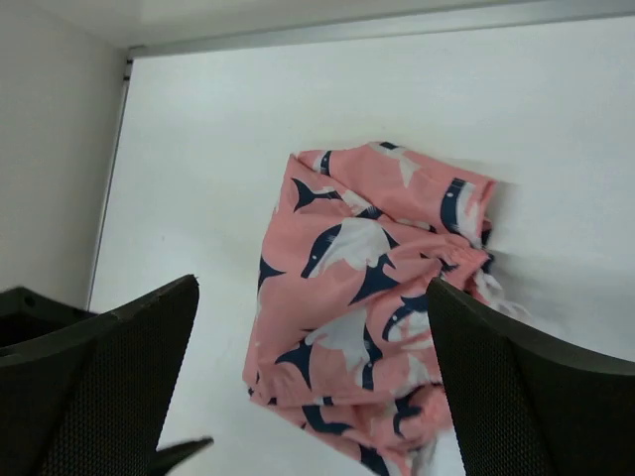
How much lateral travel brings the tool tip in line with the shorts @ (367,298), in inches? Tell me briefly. 1.8 in to the right.
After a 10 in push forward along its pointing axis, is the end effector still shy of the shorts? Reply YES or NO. NO
